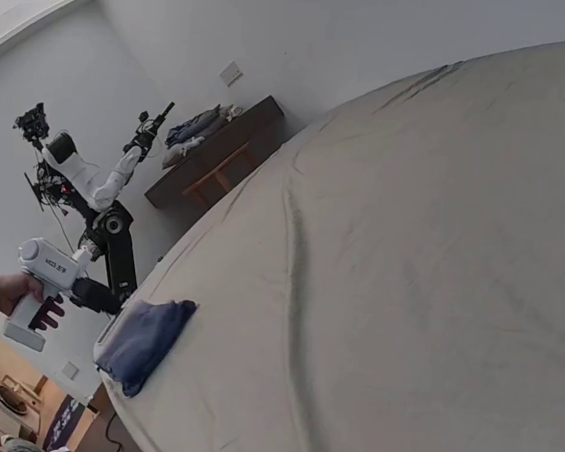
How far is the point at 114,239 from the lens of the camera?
162.8cm

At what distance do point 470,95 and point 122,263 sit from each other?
159.8 centimetres

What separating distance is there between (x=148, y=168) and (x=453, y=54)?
2.00 metres

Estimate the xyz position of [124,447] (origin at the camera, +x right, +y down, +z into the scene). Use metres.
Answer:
(-0.880, 1.035, 1.414)

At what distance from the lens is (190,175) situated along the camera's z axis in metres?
1.76

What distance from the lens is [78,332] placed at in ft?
6.53

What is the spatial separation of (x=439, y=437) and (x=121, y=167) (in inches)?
64.55

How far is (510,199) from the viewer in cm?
32.3

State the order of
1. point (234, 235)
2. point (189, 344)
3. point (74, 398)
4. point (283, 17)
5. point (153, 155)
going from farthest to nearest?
point (153, 155)
point (74, 398)
point (283, 17)
point (234, 235)
point (189, 344)

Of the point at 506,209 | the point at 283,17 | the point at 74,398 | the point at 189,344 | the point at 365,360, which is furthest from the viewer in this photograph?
the point at 74,398

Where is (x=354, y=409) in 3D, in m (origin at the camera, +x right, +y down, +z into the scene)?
(0.052, 0.140, 0.233)

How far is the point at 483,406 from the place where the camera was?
0.550ft

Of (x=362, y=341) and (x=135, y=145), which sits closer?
(x=362, y=341)

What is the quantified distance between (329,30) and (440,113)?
942 mm

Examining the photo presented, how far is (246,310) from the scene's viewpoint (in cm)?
48.6

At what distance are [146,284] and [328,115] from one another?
3.506 feet

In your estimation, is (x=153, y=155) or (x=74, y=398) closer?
(x=74, y=398)

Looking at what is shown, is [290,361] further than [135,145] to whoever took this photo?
No

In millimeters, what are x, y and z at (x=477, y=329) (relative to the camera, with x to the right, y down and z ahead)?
(147, 74, 222)

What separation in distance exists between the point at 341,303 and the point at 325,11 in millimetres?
1444

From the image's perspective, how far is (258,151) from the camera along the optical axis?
1.98 meters

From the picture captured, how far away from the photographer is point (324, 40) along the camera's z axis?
1463 millimetres

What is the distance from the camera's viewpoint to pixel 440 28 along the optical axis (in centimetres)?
110.7
